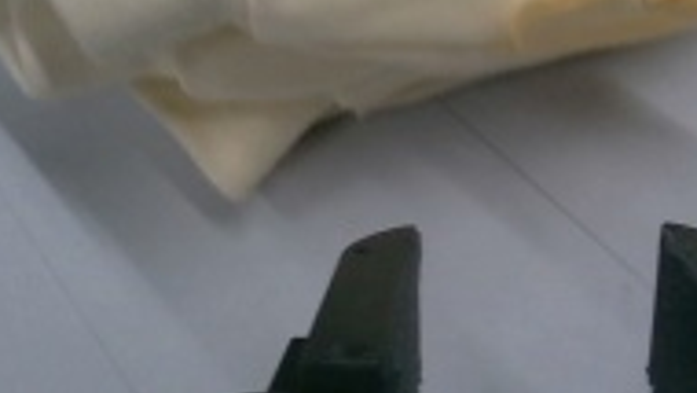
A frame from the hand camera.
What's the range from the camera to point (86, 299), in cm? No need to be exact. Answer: around 19 centimeters
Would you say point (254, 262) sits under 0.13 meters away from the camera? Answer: no
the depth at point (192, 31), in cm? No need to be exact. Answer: around 16 centimeters
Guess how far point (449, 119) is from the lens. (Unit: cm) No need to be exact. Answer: around 19 centimeters
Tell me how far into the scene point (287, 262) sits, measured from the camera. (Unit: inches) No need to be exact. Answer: around 7 inches
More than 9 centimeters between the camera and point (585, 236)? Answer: yes
